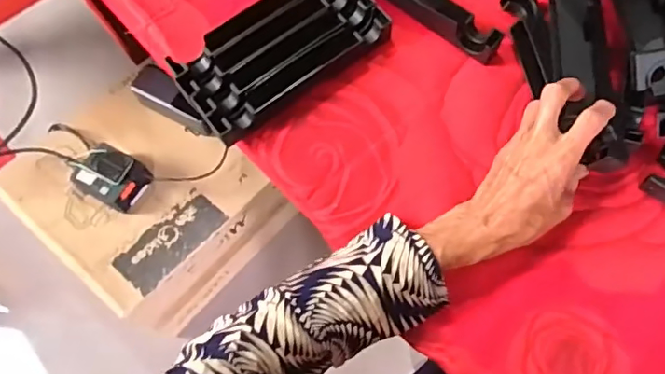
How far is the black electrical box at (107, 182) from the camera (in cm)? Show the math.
Endpoints: (77, 159), (143, 193)
Physical size ≈ 10.7 cm
Size in the image = √((143 - 77)² + (193 - 159)²) = 74 px
Focal length ≈ 530 px
Distance from the camera = focal length · physical size / size in the image = 530 · 10.7 / 74 = 76.6 cm
